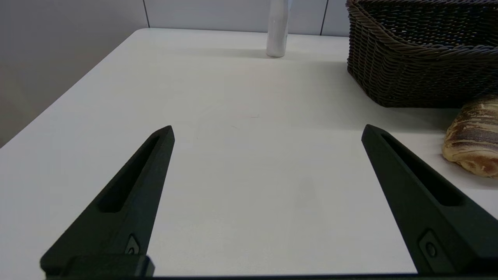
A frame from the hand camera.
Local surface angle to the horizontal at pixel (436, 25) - 85°
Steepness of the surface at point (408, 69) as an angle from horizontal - 64°
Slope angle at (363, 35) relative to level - 71°
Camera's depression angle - 40°
